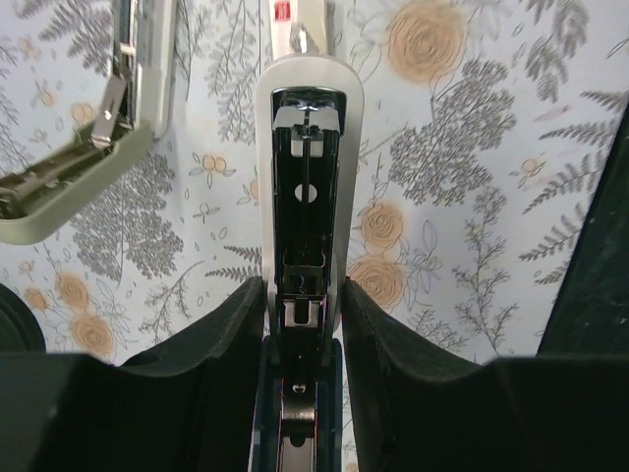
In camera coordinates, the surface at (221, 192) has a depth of 25.6 centimetres.
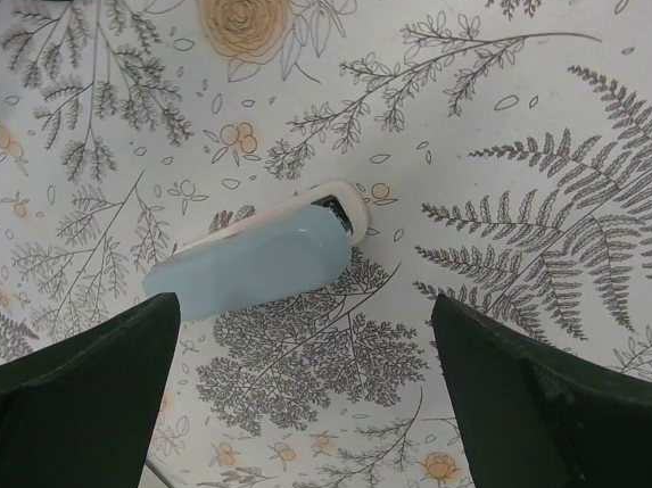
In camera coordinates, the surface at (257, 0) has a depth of 17.5 centimetres.
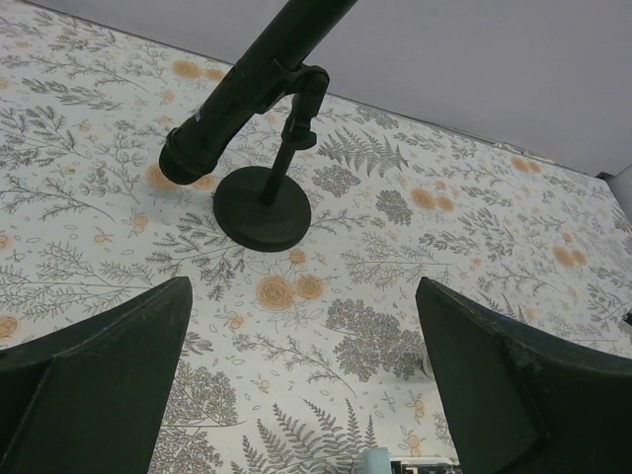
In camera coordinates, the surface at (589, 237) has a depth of 67.7 centimetres.
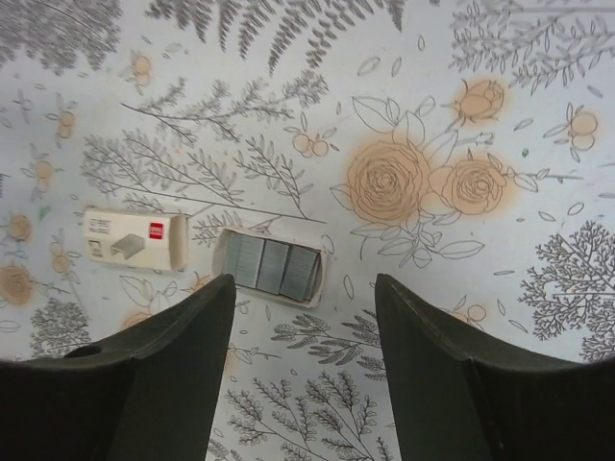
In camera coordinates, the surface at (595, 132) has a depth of 16.4 centimetres.
